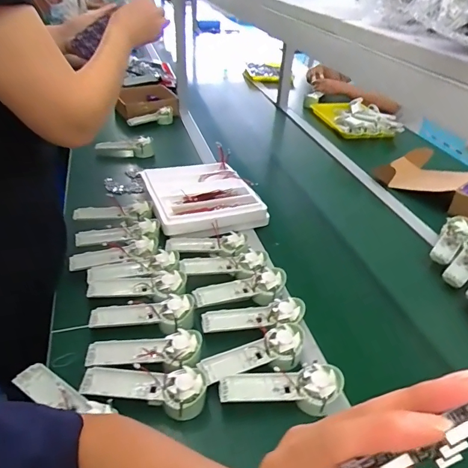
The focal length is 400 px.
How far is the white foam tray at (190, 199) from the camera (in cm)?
103.4
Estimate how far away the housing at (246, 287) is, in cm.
75.4
